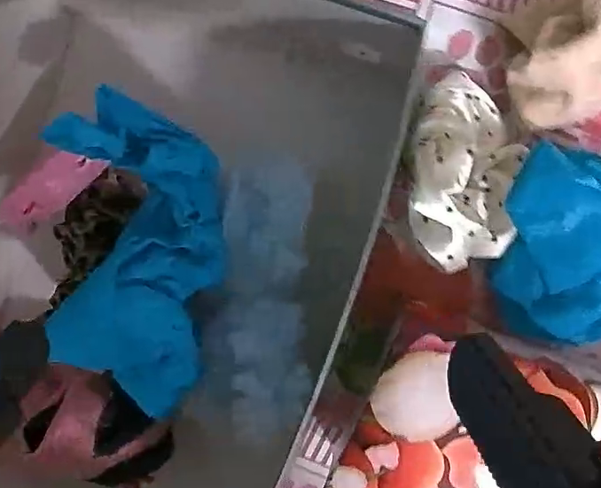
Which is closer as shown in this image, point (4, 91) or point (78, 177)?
point (78, 177)

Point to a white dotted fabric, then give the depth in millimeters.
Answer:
(460,176), 203 millimeters

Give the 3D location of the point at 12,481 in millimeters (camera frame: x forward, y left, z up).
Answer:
(273, 165, -149)

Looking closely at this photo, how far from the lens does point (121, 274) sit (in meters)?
0.209

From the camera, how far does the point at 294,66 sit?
0.262m

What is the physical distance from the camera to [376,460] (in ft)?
0.694

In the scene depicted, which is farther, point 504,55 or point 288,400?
point 504,55

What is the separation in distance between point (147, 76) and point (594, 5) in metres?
0.230

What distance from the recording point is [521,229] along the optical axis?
0.694ft

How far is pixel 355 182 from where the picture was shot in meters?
0.265

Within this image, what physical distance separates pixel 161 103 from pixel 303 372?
0.160m

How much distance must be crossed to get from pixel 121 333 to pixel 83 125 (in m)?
0.086

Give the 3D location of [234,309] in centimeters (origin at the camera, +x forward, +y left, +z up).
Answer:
(23.4, 2.8, -2.8)

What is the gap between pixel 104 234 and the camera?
0.236 metres

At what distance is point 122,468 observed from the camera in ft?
0.861

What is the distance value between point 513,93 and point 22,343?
0.212 meters

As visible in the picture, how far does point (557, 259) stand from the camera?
20.8 cm

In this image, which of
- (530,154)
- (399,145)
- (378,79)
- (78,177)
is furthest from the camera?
(378,79)
